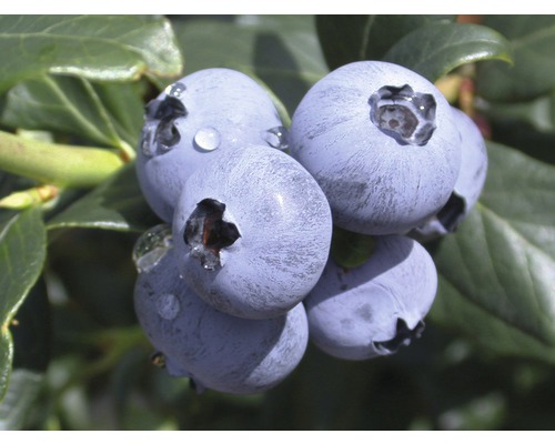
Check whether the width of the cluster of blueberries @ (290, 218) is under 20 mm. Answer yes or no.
no

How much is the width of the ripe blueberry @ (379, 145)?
I'd estimate 1.6 cm.

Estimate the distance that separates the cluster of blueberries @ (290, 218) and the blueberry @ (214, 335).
My estimate is 1.6 cm.

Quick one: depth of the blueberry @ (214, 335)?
Estimated at 11.3 cm.

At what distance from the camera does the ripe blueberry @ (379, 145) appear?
Looks like 10.7 cm.

